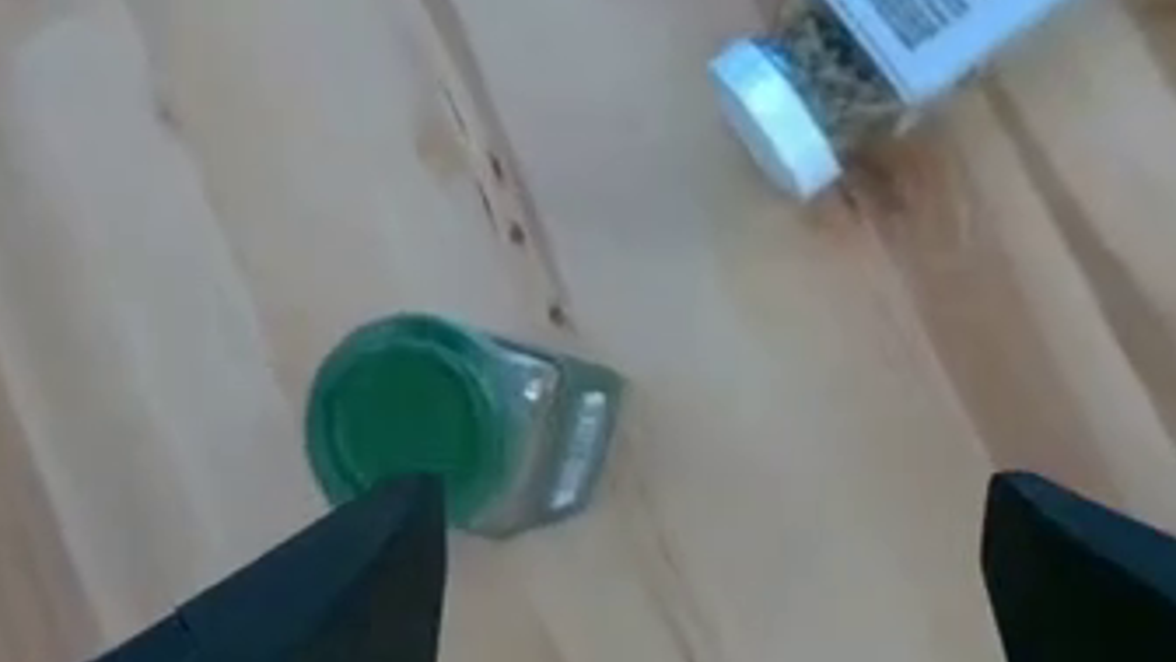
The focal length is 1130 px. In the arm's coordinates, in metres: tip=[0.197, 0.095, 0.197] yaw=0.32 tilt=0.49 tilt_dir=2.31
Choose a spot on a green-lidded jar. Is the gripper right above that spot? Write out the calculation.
Green-lidded jar: at (439, 432)
Going straight down, the gripper lands at: (817, 453)
Error right in the picture ≈ -0.069 m
Error up in the picture ≈ 0.006 m
Picture right, in the arm's axes = (cos(yaw), sin(yaw)) = (cos(0.32), sin(0.32)) = (0.949, 0.315)
Picture up, in the arm's axes = (-sin(yaw), cos(yaw)) = (-0.315, 0.949)
Move = error right · picture right + error up · picture up = -0.069 · (0.949, 0.315) + 0.006 · (-0.315, 0.949) = (-0.067, -0.016) m
Goal = tip + move = (0.197, 0.095) + (-0.067, -0.016) = (0.130, 0.079) m
Length of the move = √((-0.067)² + (-0.016)²) = 0.069 m
Lined up (within 0.02 m)? 0.069 ≥ 0.02, so no
